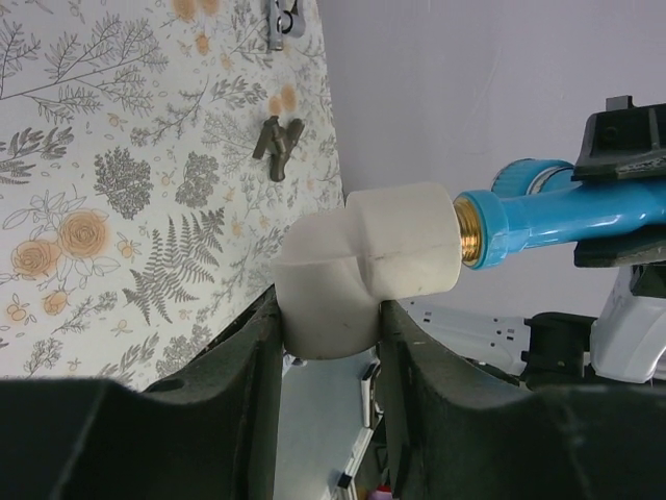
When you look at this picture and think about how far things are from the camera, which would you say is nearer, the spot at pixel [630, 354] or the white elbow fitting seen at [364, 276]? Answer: Comparing the spot at pixel [630, 354] and the white elbow fitting seen at [364, 276], the smaller distance from the camera belongs to the white elbow fitting seen at [364, 276].
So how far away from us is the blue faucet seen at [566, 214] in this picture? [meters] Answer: The blue faucet seen at [566, 214] lies at roughly 0.137 m from the camera.
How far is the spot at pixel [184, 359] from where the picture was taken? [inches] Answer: The spot at pixel [184, 359] has a depth from the camera of 17.6 in.
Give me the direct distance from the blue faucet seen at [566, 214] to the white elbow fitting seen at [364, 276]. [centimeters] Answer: In the real scene, the blue faucet seen at [566, 214] and the white elbow fitting seen at [364, 276] are separated by 7.4 cm, point to point.
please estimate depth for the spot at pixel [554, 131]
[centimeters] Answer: The spot at pixel [554, 131] is at a depth of 65.7 cm.
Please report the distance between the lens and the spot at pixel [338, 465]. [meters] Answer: The depth of the spot at pixel [338, 465] is 0.873 m.
